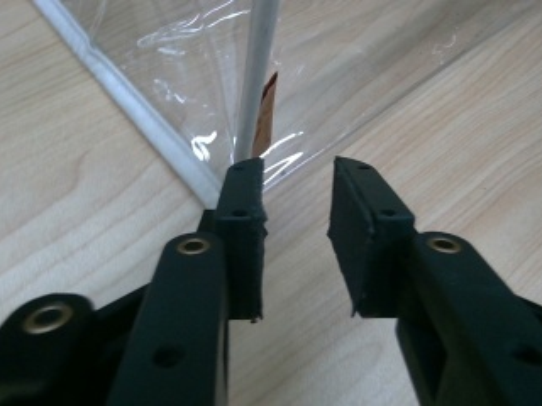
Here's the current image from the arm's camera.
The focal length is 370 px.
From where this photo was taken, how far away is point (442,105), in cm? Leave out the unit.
18.4
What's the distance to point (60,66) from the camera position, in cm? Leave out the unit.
17.4
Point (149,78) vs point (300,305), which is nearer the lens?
point (300,305)
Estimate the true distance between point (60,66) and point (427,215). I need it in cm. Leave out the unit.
18.3
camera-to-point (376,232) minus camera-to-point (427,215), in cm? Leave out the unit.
-7.8
